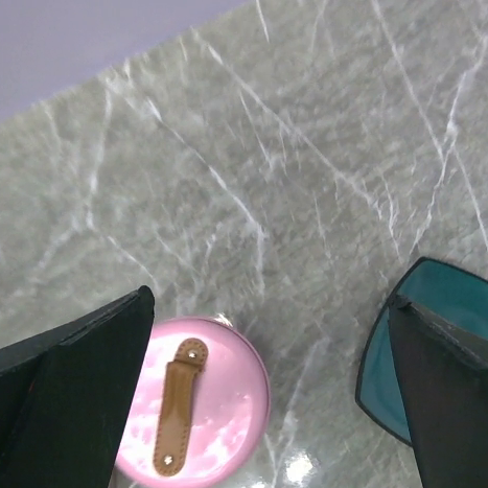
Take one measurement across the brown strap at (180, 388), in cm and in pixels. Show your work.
Real size ≈ 8.2 cm
Endpoints: (162, 474), (192, 338)
Apparent size = sqrt((192 - 162)^2 + (474 - 338)^2) = 139 px
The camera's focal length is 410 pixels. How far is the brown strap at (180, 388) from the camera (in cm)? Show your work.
Distance = focal length * real size / apparent size = 410 * 8.2 / 139 = 24.2 cm
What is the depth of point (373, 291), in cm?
44.2
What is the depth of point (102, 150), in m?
0.45
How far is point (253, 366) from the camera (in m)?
0.27
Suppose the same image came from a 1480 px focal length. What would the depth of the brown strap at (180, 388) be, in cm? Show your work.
Distance = focal length * real size / apparent size = 1480 * 8.2 / 139 = 87.3 cm
